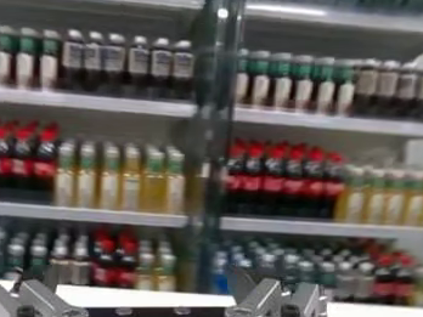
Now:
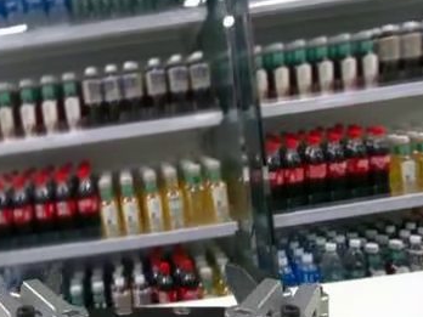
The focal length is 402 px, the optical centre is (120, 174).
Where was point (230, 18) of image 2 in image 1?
[224, 14]
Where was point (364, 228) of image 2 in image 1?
[302, 247]
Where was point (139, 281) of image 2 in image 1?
[80, 253]
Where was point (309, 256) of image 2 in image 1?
[247, 262]
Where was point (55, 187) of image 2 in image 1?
[15, 143]
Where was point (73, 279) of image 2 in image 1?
[15, 239]
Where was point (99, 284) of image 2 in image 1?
[40, 249]
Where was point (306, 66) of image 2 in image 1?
[287, 80]
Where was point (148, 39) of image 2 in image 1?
[141, 15]
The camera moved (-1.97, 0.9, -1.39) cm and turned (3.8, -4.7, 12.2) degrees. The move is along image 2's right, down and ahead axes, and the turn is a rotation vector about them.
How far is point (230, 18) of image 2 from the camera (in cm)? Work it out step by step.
Match in image 1: (224, 14)
Lens distortion: small
Corrected for the turn = (224, 14) rotated by (-3.8, 4.7, -12.2) degrees = (223, 19)
Parallax in x = 223 − 230 = -7 px, too small to triangulate
Estimated depth ≈ 118.4 cm
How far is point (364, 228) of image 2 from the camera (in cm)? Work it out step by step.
Match in image 1: (302, 247)
Lens distortion: small
Corrected for the turn = (302, 247) rotated by (-3.8, 4.7, -12.2) degrees = (361, 232)
Parallax in y = 232 − 228 = 4 px, too small to triangulate
Estimated depth ≈ 150.3 cm
